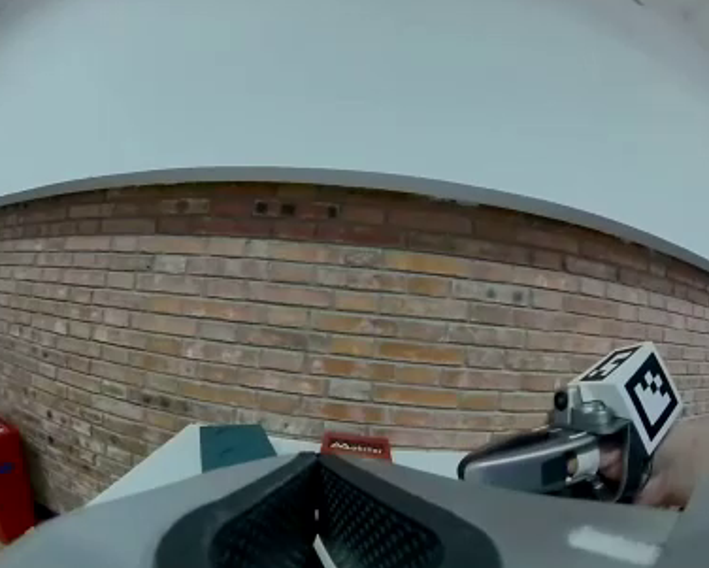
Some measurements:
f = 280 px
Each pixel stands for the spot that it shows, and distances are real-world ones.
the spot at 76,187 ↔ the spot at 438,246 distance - 111 cm.
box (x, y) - 234,448
